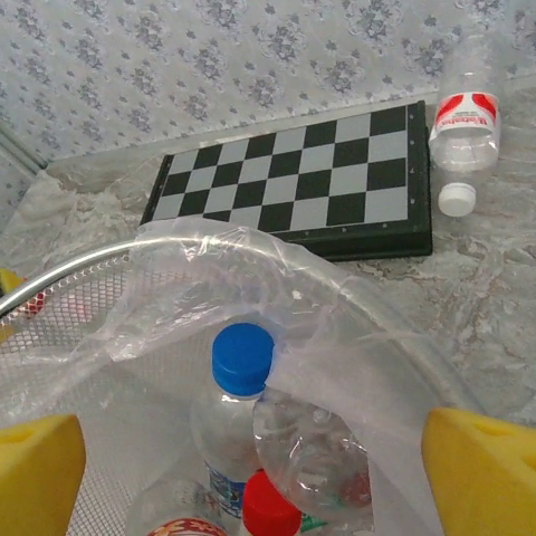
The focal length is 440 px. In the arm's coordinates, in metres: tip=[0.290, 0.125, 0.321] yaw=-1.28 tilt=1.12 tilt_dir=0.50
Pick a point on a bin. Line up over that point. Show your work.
Bin: pixel (58, 281)
Spot straight below the gripper: (352, 494)
Offset right in the image: about -0.110 m
Offset up in the image: about 0.090 m
Image right, in the arm's axes = (cos(yaw), sin(yaw)) = (cos(-1.28), sin(-1.28)) = (0.287, -0.958)
Image up, in the arm's axes = (-sin(yaw), cos(yaw)) = (0.958, 0.287)
Move = offset right * image right + offset up * image up = -0.110 * (0.287, -0.958) + 0.090 * (0.958, 0.287) = (0.055, 0.131) m
New position = tip + move = (0.290, 0.125) + (0.055, 0.131) = (0.345, 0.256) m
Length of the move = sqrt(0.055^2 + 0.131^2) = 0.142 m
Lined up to begin with (within 0.02 m)? 0.142 >= 0.02, so no
